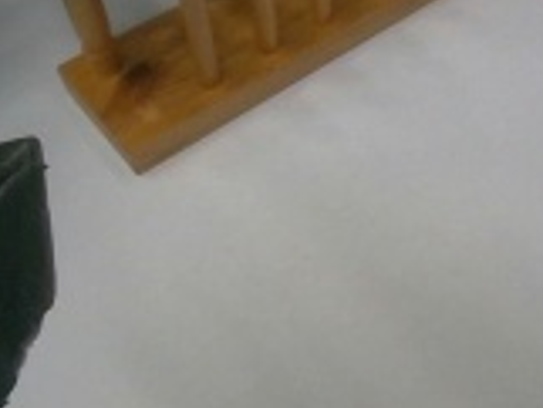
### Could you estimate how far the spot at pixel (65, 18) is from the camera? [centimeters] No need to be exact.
~37 cm.

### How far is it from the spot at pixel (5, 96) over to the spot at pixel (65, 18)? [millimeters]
~59 mm.

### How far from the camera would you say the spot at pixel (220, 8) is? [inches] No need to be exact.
~13 in.

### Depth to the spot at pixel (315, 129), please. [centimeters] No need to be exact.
~30 cm.

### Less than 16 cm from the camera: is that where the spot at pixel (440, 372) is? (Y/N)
N.

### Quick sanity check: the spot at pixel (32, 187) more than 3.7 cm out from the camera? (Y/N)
Y.

